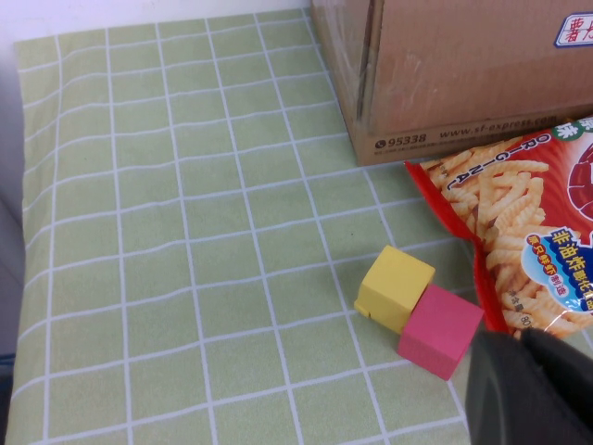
Which way should a virtual pan shift the view, left or right, so that the yellow cube seen at (394, 285) drifts toward the centre? right
Would it be wrong to say the pink cube seen at (441, 326) is in the left half of the picture? yes
To move the pink cube seen at (441, 326) away from the middle of the image, do I slide it left or right? right
